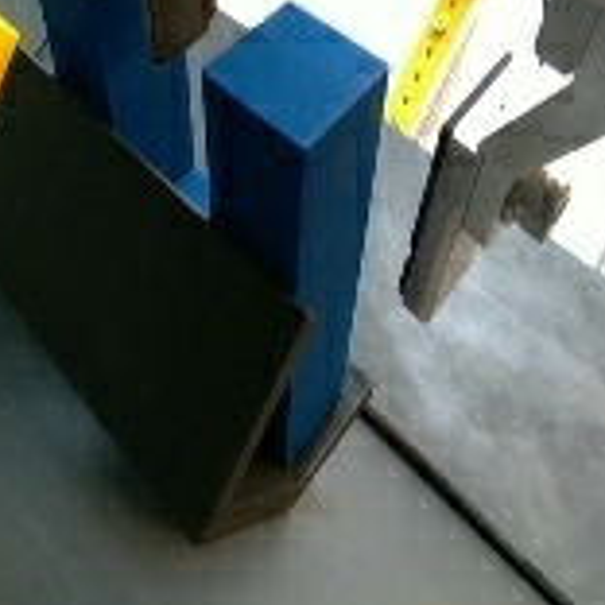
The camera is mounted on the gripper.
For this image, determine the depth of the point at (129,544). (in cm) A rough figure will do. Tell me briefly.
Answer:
The z-distance from the camera to the point at (129,544) is 13 cm.
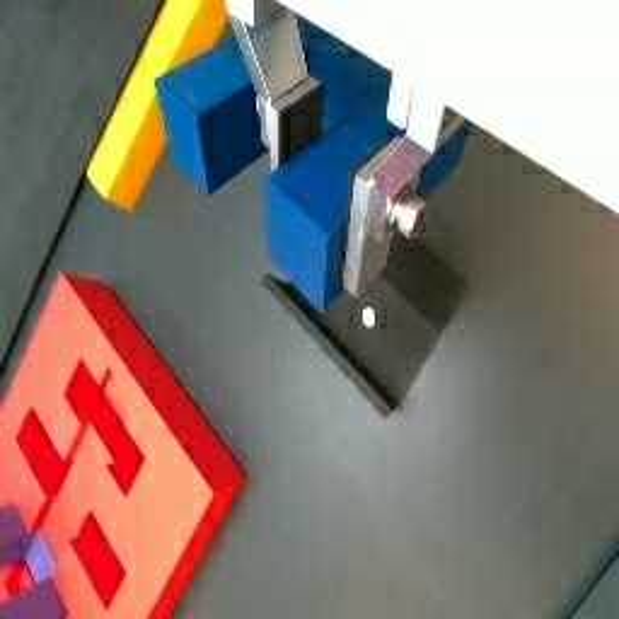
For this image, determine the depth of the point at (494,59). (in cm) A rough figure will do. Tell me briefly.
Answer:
The z-distance from the camera to the point at (494,59) is 6 cm.
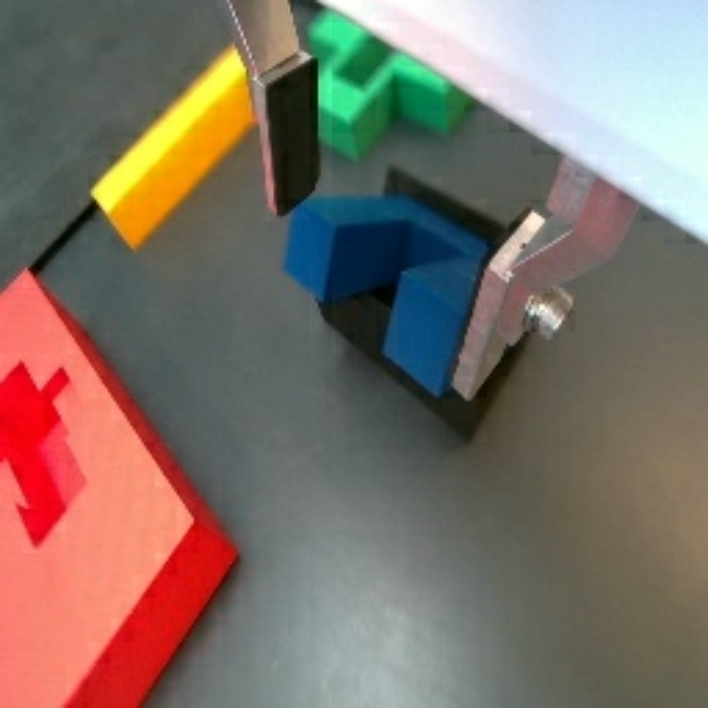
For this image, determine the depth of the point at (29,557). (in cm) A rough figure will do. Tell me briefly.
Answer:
The z-distance from the camera to the point at (29,557) is 22 cm.
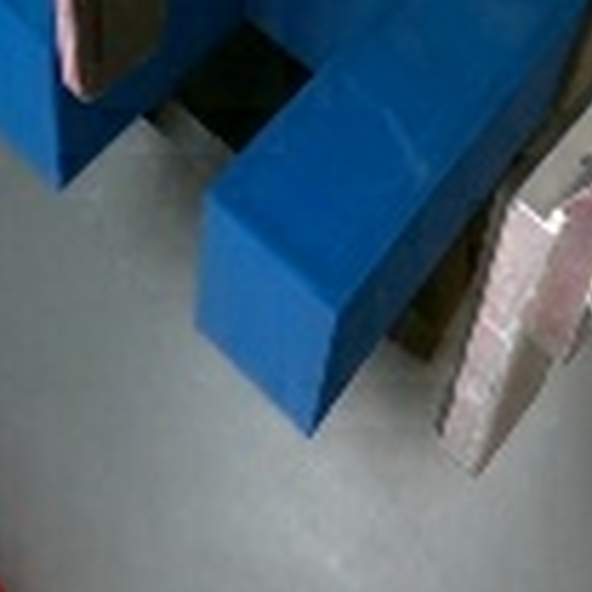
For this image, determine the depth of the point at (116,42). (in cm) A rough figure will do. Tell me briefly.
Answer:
The z-distance from the camera to the point at (116,42) is 17 cm.
